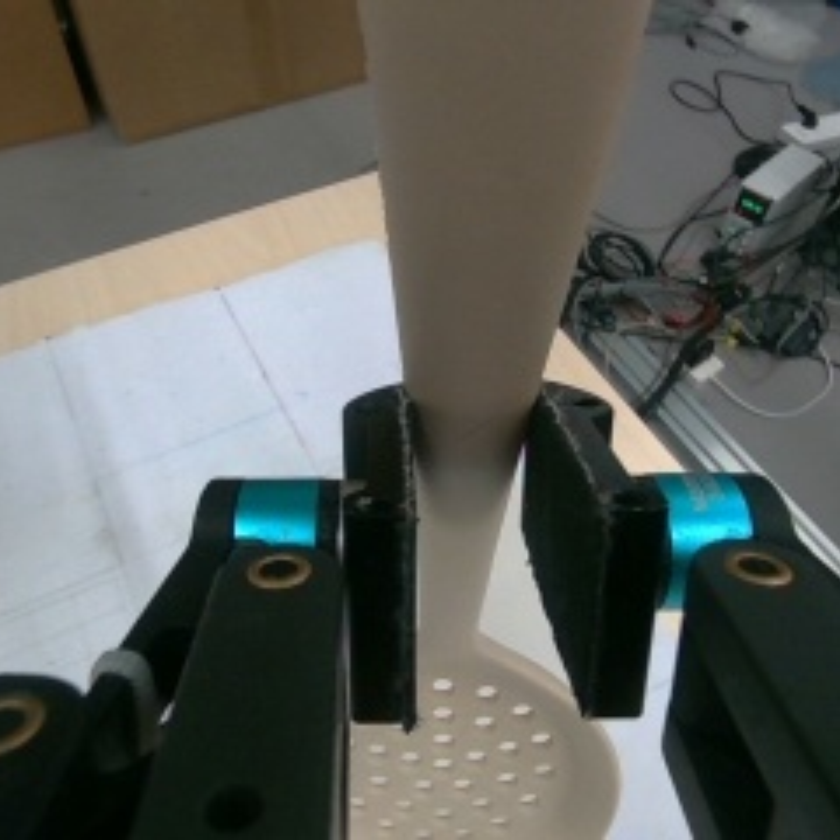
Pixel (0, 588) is 0 in above the table.
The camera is 15 in above the table.
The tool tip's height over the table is 12 in.
